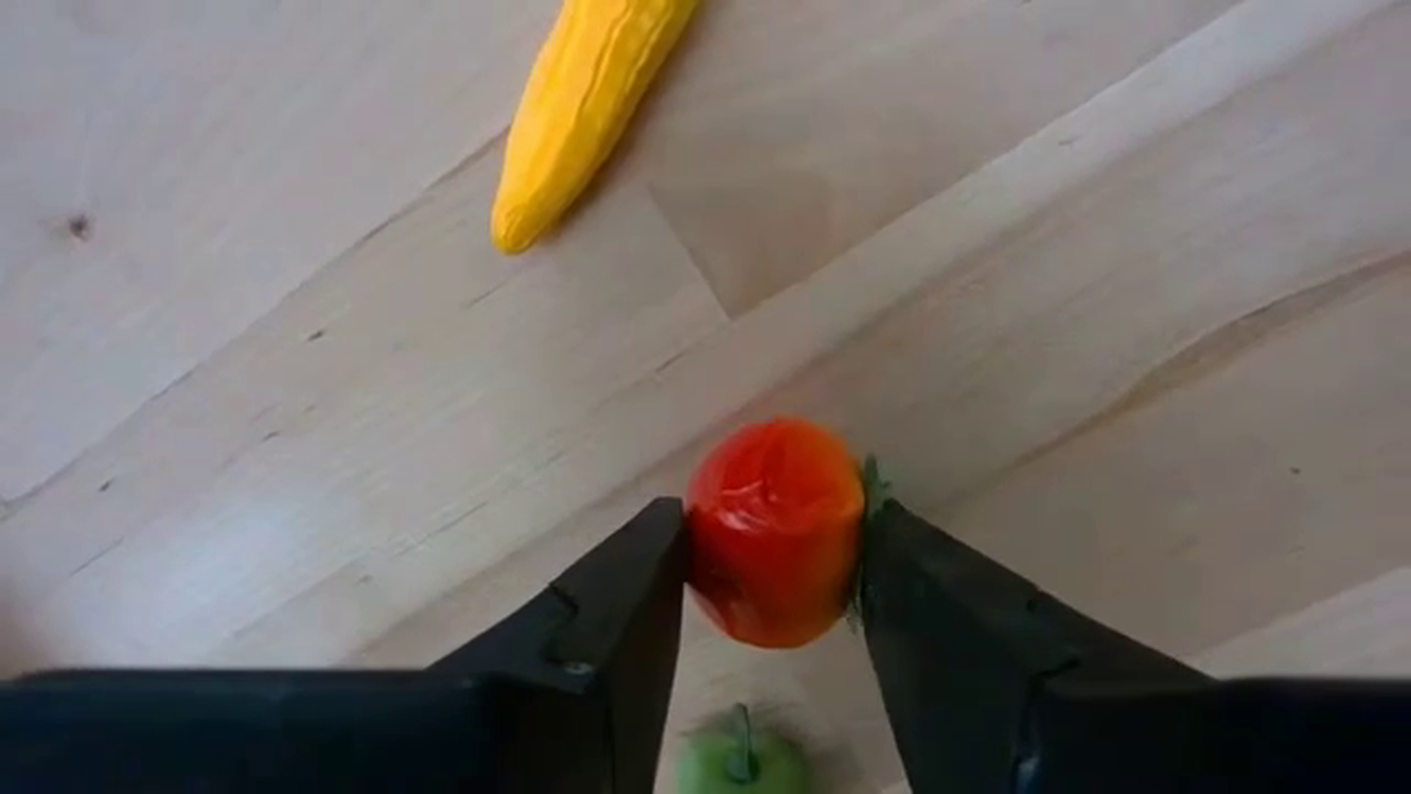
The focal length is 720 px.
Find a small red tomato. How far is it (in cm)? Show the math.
Location: (777, 484)
Endpoints: (774, 420), (774, 647)
Size in pixels = 647 - 420 = 227 px
Physical size ~ 3.2 cm
Distance = focal length * physical size / size in pixels = 720 * 3.2 / 227 = 10.1 cm
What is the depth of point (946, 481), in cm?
12.1
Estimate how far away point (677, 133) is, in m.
0.11
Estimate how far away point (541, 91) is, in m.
0.10
